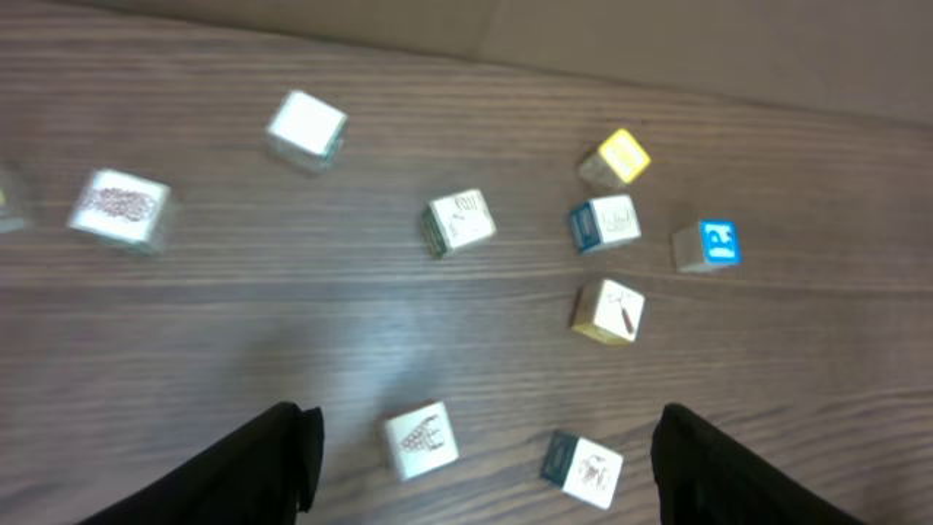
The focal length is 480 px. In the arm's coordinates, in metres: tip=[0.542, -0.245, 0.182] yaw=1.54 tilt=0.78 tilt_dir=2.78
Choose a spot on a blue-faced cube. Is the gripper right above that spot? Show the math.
Blue-faced cube: pixel (707, 250)
Where the gripper would land: (362, 406)
Error right in the picture ≈ 0.224 m
Error up in the picture ≈ 0.105 m
Picture right, in the arm's axes = (cos(yaw), sin(yaw)) = (cos(1.54), sin(1.54)) = (0.031, 1.000)
Picture up, in the arm's axes = (-sin(yaw), cos(yaw)) = (-1.000, 0.031)
Move = error right × picture right + error up × picture up = 0.224 × (0.031, 1.000) + 0.105 × (-1.000, 0.031) = (-0.098, 0.227) m
Goal = tip + move = (0.542, -0.245) + (-0.098, 0.227) = (0.444, -0.018) m
Length of the move = √((-0.098)² + 0.227²) = 0.247 m
Lined up (within 0.02 m)? 0.247 ≥ 0.02, so no
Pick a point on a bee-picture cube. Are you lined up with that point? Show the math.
Bee-picture cube: pixel (309, 123)
Where the gripper would land: (362, 406)
Error right in the picture ≈ -0.043 m
Error up in the picture ≈ 0.153 m
Picture right, in the arm's axes = (cos(yaw), sin(yaw)) = (cos(1.54), sin(1.54)) = (0.031, 1.000)
Picture up, in the arm's axes = (-sin(yaw), cos(yaw)) = (-1.000, 0.031)
Move = error right × picture right + error up × picture up = -0.043 × (0.031, 1.000) + 0.153 × (-1.000, 0.031) = (-0.154, -0.038) m
Goal = tip + move = (0.542, -0.245) + (-0.154, -0.038) = (0.388, -0.283) m
Length of the move = √((-0.154)² + (-0.038)²) = 0.159 m
Lined up (within 0.02 m)? 0.159 ≥ 0.02, so no
